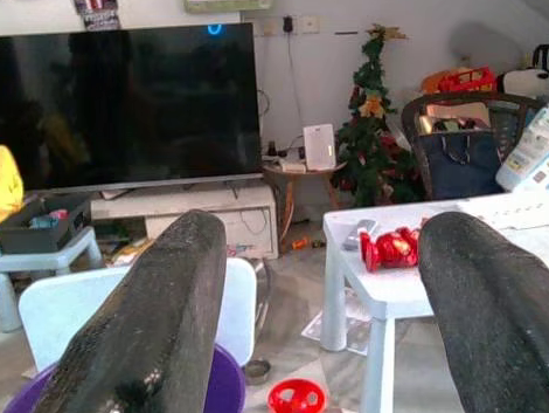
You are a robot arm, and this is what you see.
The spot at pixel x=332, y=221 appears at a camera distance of 1368 millimetres.
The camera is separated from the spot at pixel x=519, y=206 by 1381 millimetres.
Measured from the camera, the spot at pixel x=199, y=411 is 77 millimetres away.
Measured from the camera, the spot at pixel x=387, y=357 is 1033 millimetres away.
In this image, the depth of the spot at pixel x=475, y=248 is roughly 82 millimetres.
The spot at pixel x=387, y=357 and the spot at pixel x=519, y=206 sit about 674 millimetres from each other.
